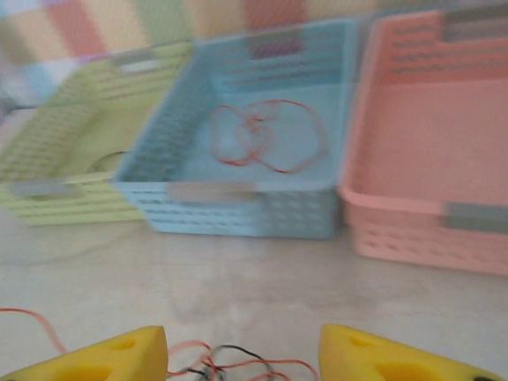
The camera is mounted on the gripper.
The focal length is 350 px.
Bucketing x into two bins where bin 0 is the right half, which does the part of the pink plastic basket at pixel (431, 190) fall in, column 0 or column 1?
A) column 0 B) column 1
A)
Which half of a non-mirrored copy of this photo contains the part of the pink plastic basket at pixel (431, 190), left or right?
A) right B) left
A)
